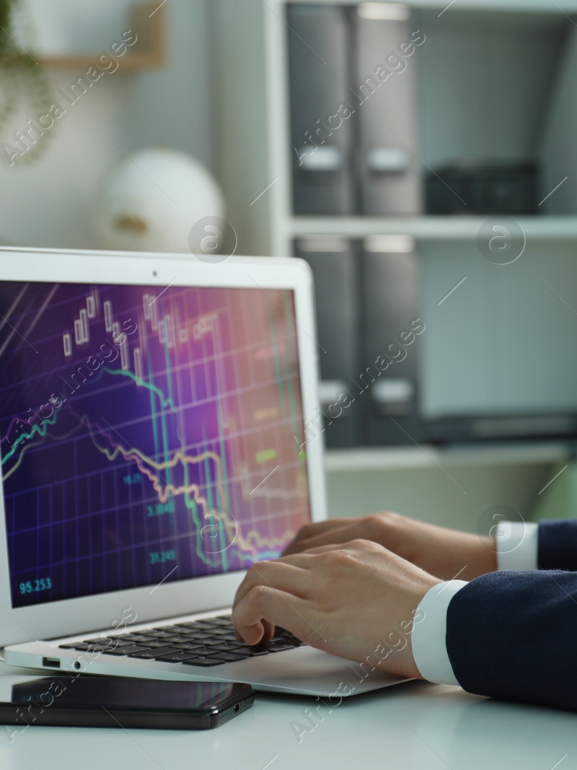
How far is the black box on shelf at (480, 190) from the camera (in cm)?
212.5
